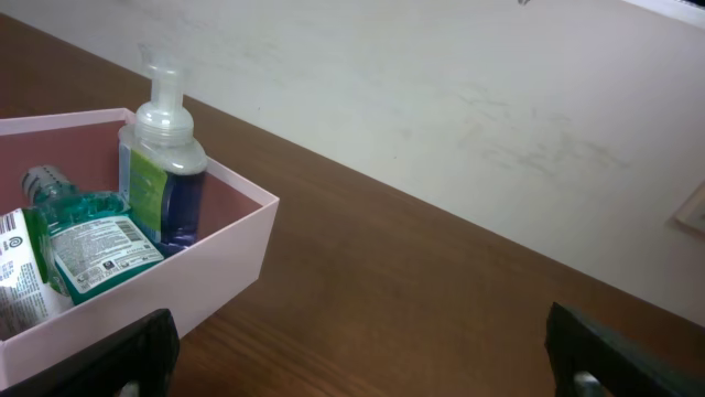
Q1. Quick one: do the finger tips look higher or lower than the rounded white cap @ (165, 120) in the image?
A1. Lower

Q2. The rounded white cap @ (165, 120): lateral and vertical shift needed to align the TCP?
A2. Left 0.144 m, up 0.010 m

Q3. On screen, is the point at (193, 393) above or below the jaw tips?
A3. Below

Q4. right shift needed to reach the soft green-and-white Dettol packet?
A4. No

